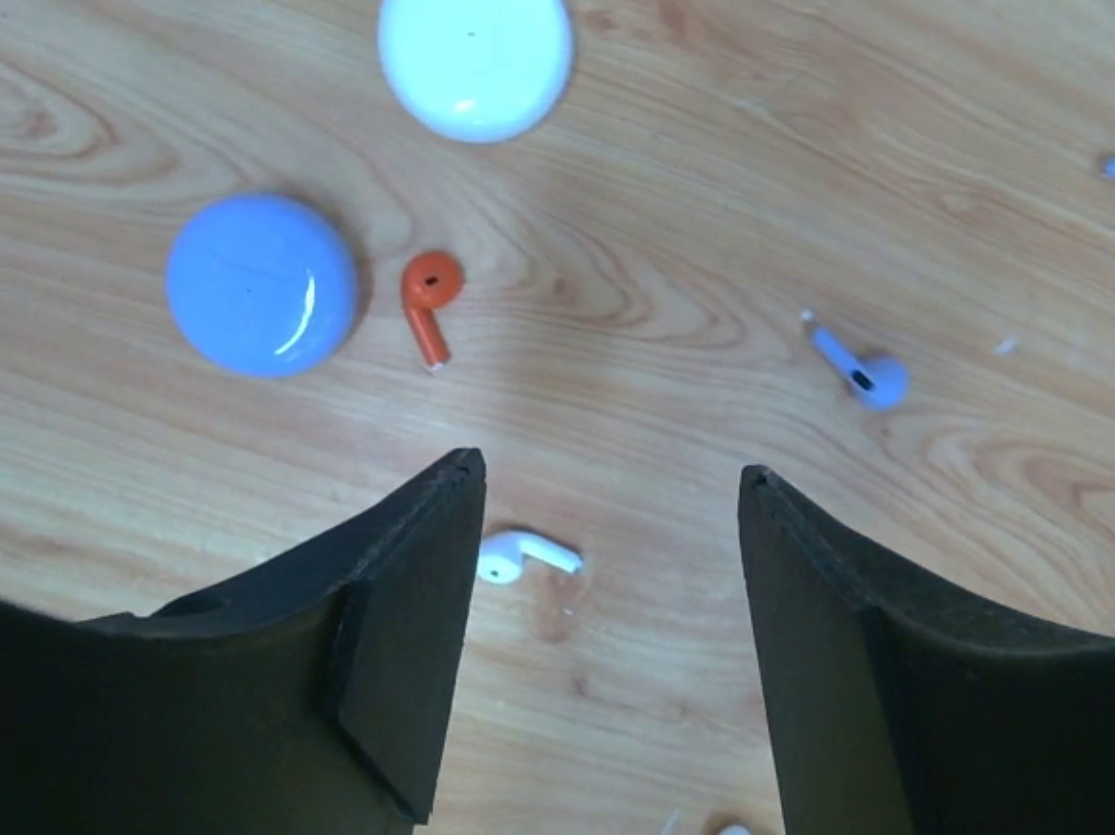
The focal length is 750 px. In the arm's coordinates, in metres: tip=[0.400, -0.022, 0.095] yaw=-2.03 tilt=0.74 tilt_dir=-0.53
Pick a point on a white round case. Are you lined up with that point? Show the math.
White round case: pixel (477, 37)
Spot straight below the gripper: (592, 408)
Offset right in the picture ≈ -0.032 m
Offset up in the picture ≈ 0.099 m
Picture right, in the arm's axes = (cos(yaw), sin(yaw)) = (cos(-2.03), sin(-2.03)) = (-0.443, -0.896)
Picture up, in the arm's axes = (-sin(yaw), cos(yaw)) = (0.896, -0.443)
Move = offset right × picture right + offset up × picture up = -0.032 × (-0.443, -0.896) + 0.099 × (0.896, -0.443) = (0.103, -0.015) m
Target = tip + move = (0.400, -0.022) + (0.103, -0.015) = (0.503, -0.037) m
Length of the move = √(0.103² + (-0.015)²) = 0.104 m
Lined up (within 0.02 m)? 0.104 ≥ 0.02, so no
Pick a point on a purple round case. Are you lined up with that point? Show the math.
Purple round case: pixel (259, 282)
Spot straight below the gripper: (592, 408)
Offset right in the picture ≈ -0.089 m
Offset up in the picture ≈ 0.036 m
Picture right, in the arm's axes = (cos(yaw), sin(yaw)) = (cos(-2.03), sin(-2.03)) = (-0.443, -0.896)
Picture up, in the arm's axes = (-sin(yaw), cos(yaw)) = (0.896, -0.443)
Move = offset right × picture right + offset up × picture up = -0.089 × (-0.443, -0.896) + 0.036 × (0.896, -0.443) = (0.072, 0.064) m
Target = tip + move = (0.400, -0.022) + (0.072, 0.064) = (0.472, 0.042) m
Length of the move = √(0.072² + 0.064²) = 0.096 m
Lined up (within 0.02 m)? 0.096 ≥ 0.02, so no
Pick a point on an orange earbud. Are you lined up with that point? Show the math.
Orange earbud: pixel (428, 307)
Spot straight below the gripper: (592, 408)
Offset right in the picture ≈ -0.047 m
Offset up in the picture ≈ 0.030 m
Picture right, in the arm's axes = (cos(yaw), sin(yaw)) = (cos(-2.03), sin(-2.03)) = (-0.443, -0.896)
Picture up, in the arm's axes = (-sin(yaw), cos(yaw)) = (0.896, -0.443)
Move = offset right × picture right + offset up × picture up = -0.047 × (-0.443, -0.896) + 0.030 × (0.896, -0.443) = (0.048, 0.029) m
Target = tip + move = (0.400, -0.022) + (0.048, 0.029) = (0.448, 0.007) m
Length of the move = √(0.048² + 0.029²) = 0.056 m
Lined up (within 0.02 m)? 0.056 ≥ 0.02, so no
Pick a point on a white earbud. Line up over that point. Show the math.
White earbud: pixel (504, 556)
Spot straight below the gripper: (592, 408)
Offset right in the picture ≈ -0.026 m
Offset up in the picture ≈ -0.044 m
Picture right, in the arm's axes = (cos(yaw), sin(yaw)) = (cos(-2.03), sin(-2.03)) = (-0.443, -0.896)
Picture up, in the arm's axes = (-sin(yaw), cos(yaw)) = (0.896, -0.443)
Move = offset right × picture right + offset up × picture up = -0.026 × (-0.443, -0.896) + (-0.044) × (0.896, -0.443) = (-0.028, 0.043) m
Target = tip + move = (0.400, -0.022) + (-0.028, 0.043) = (0.372, 0.021) m
Length of the move = √((-0.028)² + 0.043²) = 0.051 m
Lined up to begin with (within 0.02 m)? 0.051 ≥ 0.02, so no
